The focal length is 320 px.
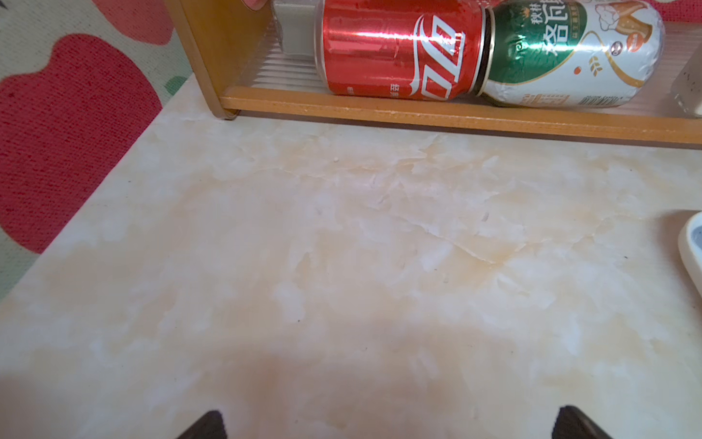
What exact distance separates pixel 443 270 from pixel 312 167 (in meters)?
0.121

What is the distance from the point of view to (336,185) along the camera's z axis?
235 millimetres

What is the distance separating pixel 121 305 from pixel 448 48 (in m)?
0.241

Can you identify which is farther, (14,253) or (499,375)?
(14,253)

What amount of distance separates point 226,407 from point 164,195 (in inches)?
5.85

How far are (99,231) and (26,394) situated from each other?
9.2 centimetres

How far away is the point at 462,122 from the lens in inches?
9.52

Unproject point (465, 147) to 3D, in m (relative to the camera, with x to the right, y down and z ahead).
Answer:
(0.092, -0.054, 0.254)

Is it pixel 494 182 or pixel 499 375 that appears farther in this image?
pixel 494 182

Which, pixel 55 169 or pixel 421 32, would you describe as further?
pixel 55 169

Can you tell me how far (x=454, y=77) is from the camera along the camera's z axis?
22.5cm

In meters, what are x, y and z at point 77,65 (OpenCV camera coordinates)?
(-0.218, -0.115, 0.294)

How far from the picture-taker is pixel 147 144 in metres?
0.275

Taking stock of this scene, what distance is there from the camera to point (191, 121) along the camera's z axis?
11.51 inches

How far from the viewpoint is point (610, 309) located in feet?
0.530

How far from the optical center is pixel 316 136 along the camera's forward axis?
0.890 feet

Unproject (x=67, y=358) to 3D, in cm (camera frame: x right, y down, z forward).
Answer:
(-13.7, 6.4, 17.0)

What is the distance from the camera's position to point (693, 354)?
0.143 meters

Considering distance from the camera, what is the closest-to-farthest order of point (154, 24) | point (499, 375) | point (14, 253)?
point (499, 375)
point (14, 253)
point (154, 24)

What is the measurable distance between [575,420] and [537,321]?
9.4cm

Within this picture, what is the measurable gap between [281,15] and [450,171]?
185 millimetres

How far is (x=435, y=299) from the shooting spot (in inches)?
6.85

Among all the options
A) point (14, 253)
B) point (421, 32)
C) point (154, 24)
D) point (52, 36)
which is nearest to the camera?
point (421, 32)
